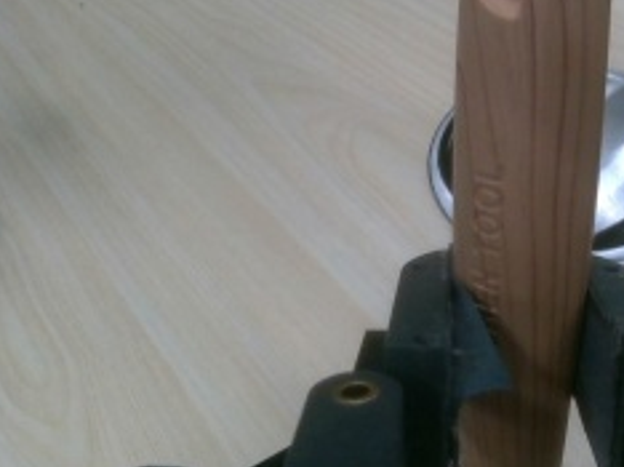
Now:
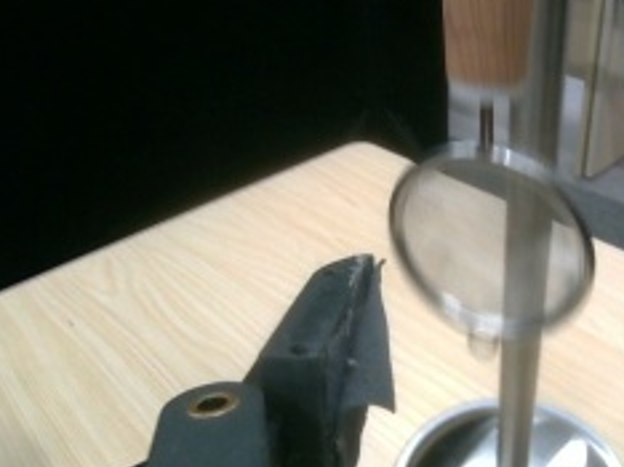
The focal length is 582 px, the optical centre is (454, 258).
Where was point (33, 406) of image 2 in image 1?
[50, 81]
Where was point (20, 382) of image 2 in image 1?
[35, 60]
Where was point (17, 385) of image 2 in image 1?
[32, 62]
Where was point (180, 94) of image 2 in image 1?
out of view
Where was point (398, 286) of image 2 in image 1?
out of view
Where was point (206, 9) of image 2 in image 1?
out of view
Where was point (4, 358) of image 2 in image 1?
[16, 38]
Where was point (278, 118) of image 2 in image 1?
out of view
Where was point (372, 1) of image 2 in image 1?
out of view
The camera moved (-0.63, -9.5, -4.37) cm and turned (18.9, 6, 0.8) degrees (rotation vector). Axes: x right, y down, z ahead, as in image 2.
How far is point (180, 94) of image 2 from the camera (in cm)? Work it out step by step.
Same point in image 1: out of view, so can't triangulate
Depth ≈ 103.0 cm
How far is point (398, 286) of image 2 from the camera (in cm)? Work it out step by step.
Same point in image 1: out of view, so can't triangulate
Depth ≈ 51.1 cm
